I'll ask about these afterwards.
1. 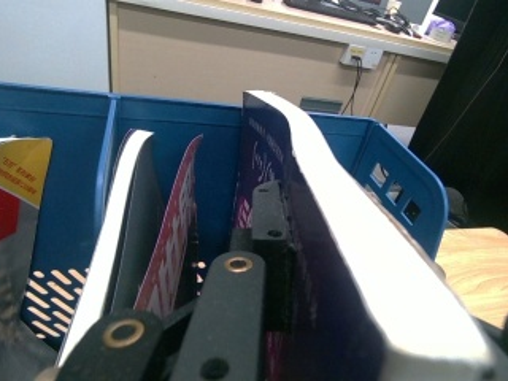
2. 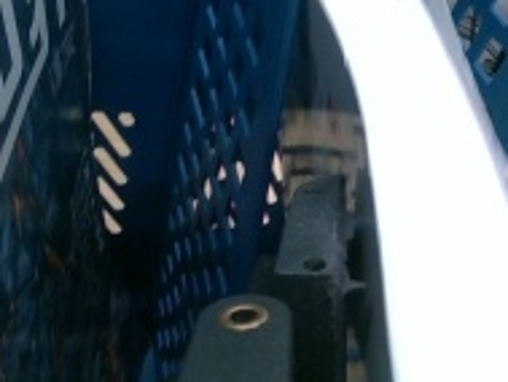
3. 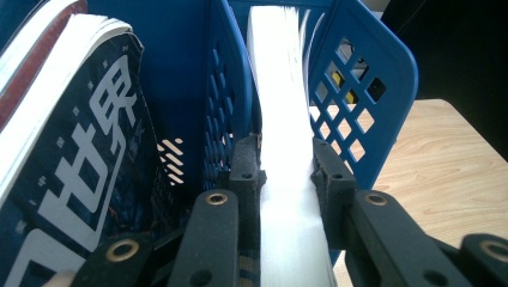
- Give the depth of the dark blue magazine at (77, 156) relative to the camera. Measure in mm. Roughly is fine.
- 91 mm
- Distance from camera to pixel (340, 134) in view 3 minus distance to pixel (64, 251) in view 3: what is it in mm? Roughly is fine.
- 97 mm
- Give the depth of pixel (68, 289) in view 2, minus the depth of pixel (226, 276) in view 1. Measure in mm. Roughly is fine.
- 139 mm
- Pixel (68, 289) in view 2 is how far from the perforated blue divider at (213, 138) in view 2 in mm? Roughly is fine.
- 70 mm
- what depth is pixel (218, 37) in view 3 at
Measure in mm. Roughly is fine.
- 130 mm
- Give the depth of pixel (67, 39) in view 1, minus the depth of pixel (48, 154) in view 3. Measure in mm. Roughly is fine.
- 1113 mm
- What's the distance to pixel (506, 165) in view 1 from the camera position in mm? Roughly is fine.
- 1419 mm
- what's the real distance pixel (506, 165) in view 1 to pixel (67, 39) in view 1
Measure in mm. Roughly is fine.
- 1775 mm
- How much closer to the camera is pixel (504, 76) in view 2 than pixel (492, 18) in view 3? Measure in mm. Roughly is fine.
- 959 mm
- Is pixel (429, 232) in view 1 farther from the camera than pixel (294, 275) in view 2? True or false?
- True
